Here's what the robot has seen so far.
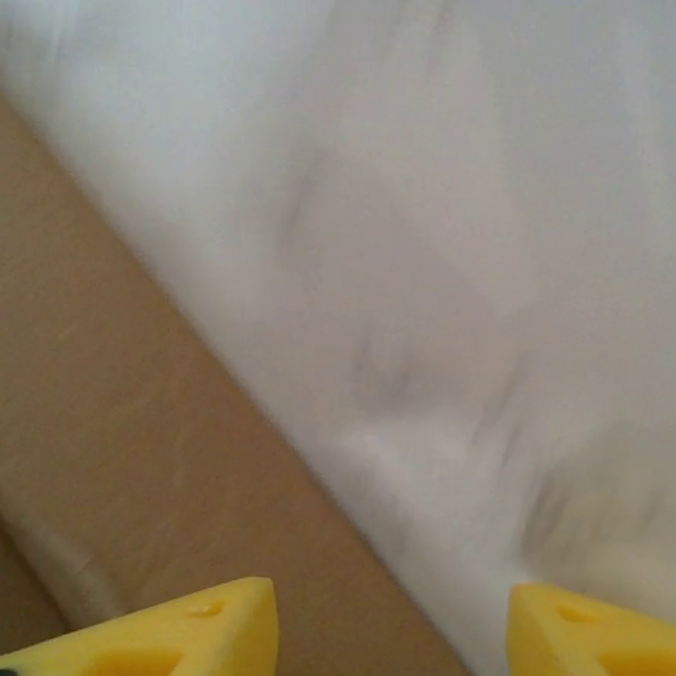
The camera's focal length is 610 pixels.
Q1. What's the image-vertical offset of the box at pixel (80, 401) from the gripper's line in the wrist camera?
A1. 20 mm up

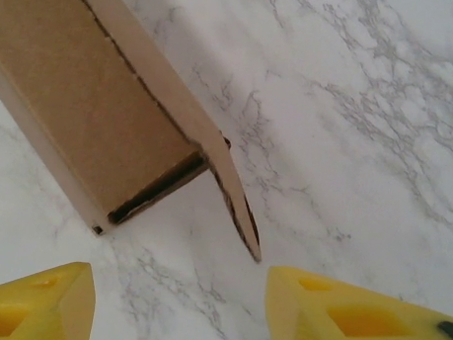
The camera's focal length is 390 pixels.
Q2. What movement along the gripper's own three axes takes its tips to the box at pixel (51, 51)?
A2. 45 mm left / 41 mm up / 62 mm forward

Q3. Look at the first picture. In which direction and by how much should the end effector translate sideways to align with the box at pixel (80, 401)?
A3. 58 mm left

